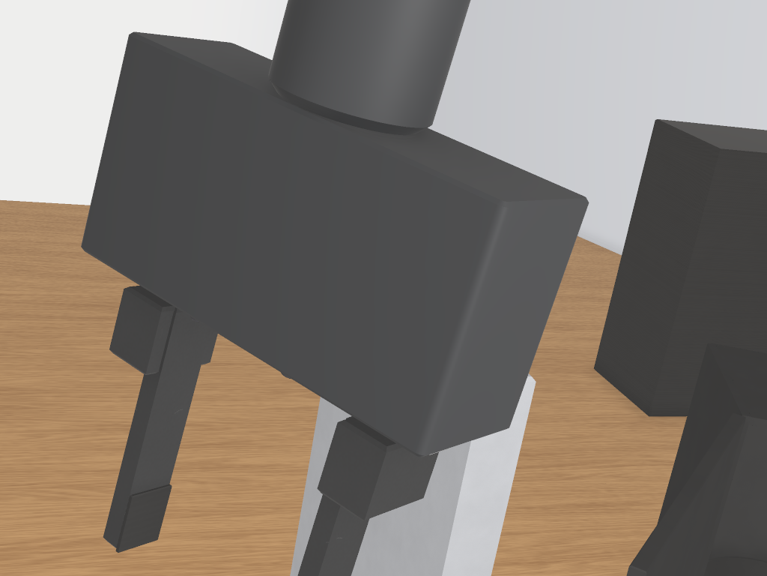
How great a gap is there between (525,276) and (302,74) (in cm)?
7.2

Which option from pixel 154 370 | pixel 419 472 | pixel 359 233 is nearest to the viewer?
pixel 359 233

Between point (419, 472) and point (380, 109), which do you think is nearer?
point (380, 109)

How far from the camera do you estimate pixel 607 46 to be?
15.898 ft

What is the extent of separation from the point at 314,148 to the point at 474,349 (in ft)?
0.204

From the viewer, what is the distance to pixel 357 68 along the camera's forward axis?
29.5 centimetres

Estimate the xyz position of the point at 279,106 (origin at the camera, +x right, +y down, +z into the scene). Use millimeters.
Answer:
(-25, -44, 306)

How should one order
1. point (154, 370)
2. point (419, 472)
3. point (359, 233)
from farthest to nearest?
1. point (154, 370)
2. point (419, 472)
3. point (359, 233)

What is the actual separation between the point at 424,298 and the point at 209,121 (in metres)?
0.079

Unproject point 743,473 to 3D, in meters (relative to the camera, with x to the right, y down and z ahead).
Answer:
(0.431, 0.222, 1.496)

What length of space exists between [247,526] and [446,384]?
2.310 m

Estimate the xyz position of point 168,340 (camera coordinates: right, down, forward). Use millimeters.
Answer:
(-61, 15, 354)

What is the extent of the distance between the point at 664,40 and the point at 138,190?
4539 mm

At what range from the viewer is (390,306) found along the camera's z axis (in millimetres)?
291

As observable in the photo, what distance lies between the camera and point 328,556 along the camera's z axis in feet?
1.075

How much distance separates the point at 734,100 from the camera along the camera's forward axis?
14.603 feet

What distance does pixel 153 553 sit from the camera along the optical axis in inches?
93.81

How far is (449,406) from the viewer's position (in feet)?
0.950

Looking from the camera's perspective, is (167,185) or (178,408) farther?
(178,408)

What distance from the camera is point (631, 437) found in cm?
326.9

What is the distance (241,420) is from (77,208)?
62.47 inches

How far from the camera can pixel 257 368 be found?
3.273 metres
